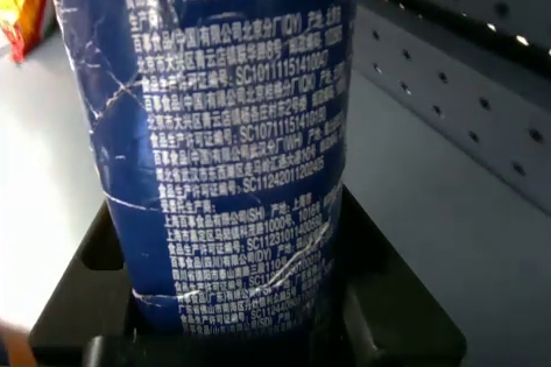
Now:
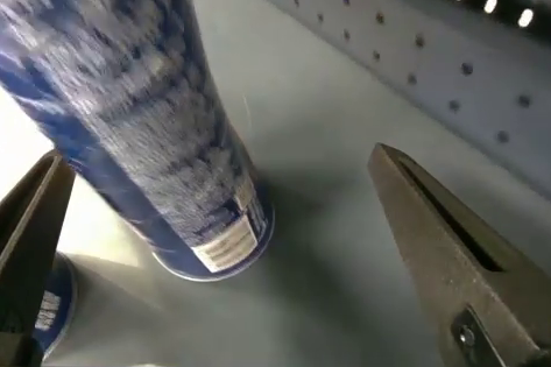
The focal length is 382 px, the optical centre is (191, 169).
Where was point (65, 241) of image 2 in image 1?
hidden
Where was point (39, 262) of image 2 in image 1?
on the gripper
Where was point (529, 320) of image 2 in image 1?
on the gripper
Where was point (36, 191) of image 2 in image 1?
on the gripper
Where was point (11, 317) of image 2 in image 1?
on the gripper
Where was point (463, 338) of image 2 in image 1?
on the gripper
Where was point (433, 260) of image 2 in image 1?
on the gripper
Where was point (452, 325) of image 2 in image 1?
on the gripper
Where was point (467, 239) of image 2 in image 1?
on the gripper
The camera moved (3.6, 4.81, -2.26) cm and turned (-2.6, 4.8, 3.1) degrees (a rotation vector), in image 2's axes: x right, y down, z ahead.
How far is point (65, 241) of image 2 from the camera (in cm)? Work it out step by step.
Match in image 1: hidden, so can't triangulate
Depth by eye: about 23.7 cm
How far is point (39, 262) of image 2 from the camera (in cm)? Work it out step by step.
Match in image 1: it moves with the camera, so can't triangulate
Depth by eye: about 9.6 cm
